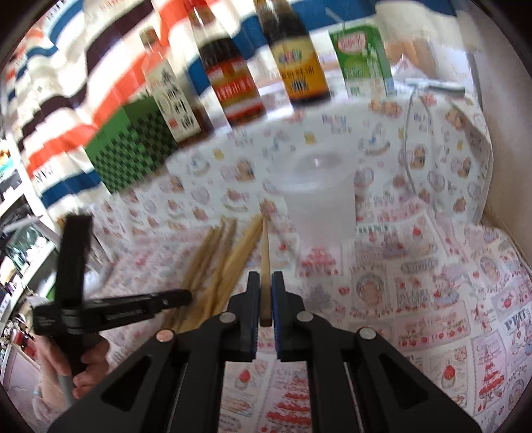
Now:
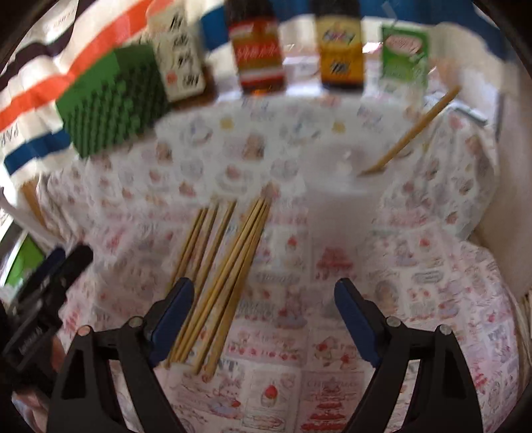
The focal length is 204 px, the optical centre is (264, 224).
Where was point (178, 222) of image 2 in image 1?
[193, 241]
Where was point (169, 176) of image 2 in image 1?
[184, 204]
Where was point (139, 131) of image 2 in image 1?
[154, 168]
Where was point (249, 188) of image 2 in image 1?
[249, 206]
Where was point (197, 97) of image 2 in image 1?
[197, 135]
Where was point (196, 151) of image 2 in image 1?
[200, 180]
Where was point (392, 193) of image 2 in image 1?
[383, 190]
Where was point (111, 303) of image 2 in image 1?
hidden
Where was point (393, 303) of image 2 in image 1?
[377, 295]
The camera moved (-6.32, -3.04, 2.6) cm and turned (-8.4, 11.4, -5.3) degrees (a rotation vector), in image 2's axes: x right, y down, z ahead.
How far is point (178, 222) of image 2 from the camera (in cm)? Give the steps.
Match in image 1: (193, 241)
Lens distortion: too large to triangulate
Depth by eye ≈ 29.5 cm
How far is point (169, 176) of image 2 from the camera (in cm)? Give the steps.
Match in image 1: (184, 204)
Lens distortion: too large to triangulate
Depth by eye ≈ 28.6 cm
